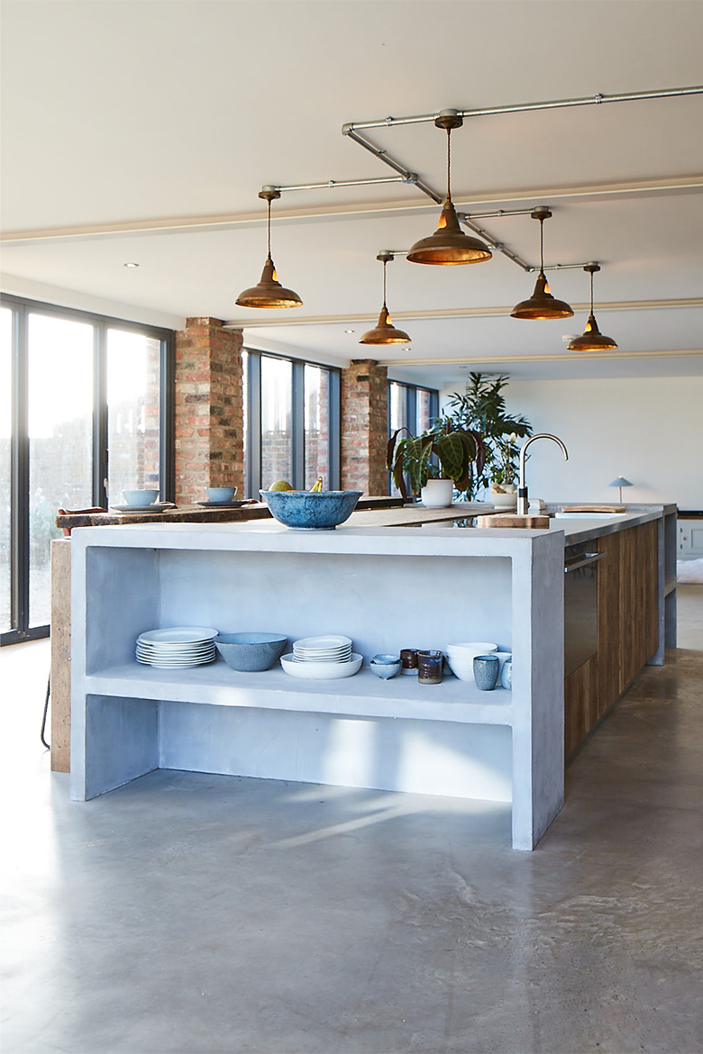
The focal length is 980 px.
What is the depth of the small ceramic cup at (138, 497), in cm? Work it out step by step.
Edge pixels: (123, 497), (158, 495)
Actual size ≈ 15.6 cm
Size in the image = √((158 − 123)² + (497 − 495)²) = 35 px
Distance from the camera = focal length × actual size / size in the image = 980 × 15.6 / 35 = 436.8 cm
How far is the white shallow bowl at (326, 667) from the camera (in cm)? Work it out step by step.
Edge pixels: (281, 666), (362, 665)
Actual size ≈ 24.5 cm
Size in the image = √((362 − 281)² + (666 − 665)²) = 81 px
Distance from the camera = focal length × actual size / size in the image = 980 × 24.5 / 81 = 296.4 cm
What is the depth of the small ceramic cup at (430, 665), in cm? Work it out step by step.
Edge pixels: (430, 650), (430, 684)
Actual size ≈ 10.4 cm
Size in the image = 684 − 650 = 34 px
Distance from the camera = focal length × actual size / size in the image = 980 × 10.4 / 34 = 299.8 cm
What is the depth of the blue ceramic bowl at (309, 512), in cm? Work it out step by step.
Edge pixels: (259, 493), (360, 494)
Actual size ≈ 31.4 cm
Size in the image = √((360 − 259)² + (494 − 493)²) = 101 px
Distance from the camera = focal length × actual size / size in the image = 980 × 31.4 / 101 = 304.7 cm
